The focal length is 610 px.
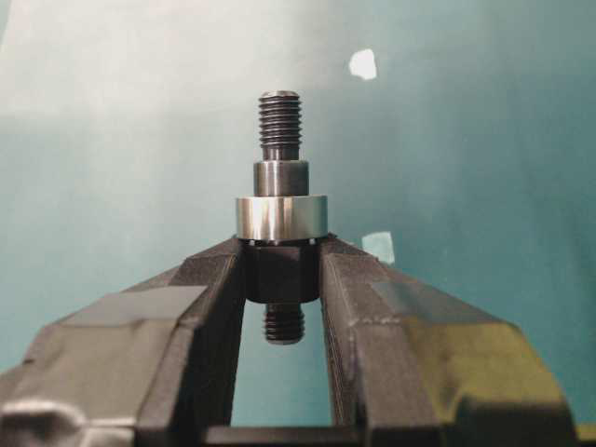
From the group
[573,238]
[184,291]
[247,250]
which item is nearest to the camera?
[184,291]

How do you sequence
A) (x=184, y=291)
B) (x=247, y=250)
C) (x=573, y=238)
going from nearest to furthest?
(x=184, y=291), (x=247, y=250), (x=573, y=238)

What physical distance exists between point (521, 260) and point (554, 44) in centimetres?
9.7

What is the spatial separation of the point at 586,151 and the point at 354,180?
0.090 metres

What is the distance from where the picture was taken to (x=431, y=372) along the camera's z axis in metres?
0.068

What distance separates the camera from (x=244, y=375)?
0.721ft

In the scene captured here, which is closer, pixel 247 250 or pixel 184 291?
pixel 184 291

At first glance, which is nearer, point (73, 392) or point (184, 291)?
point (73, 392)

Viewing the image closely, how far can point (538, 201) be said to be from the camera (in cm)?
23.0

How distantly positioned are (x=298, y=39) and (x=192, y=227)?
9.9 cm

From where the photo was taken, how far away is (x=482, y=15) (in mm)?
262

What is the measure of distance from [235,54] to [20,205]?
0.377ft

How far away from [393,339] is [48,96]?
0.254m

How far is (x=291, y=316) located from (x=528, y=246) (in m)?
0.112

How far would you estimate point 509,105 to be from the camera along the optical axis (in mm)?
245

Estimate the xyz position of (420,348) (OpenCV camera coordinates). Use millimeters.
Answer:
(15, 14, 71)

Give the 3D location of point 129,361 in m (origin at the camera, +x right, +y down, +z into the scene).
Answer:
(-0.019, 0.015, 0.068)

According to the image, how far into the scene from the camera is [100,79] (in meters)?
0.280

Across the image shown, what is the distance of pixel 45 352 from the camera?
70 mm

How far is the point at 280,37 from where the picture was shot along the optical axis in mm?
274

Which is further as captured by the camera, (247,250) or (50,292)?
(50,292)

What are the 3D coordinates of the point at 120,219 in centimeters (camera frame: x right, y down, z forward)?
(-7.2, -0.5, 25.1)

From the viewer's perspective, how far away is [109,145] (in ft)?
0.872
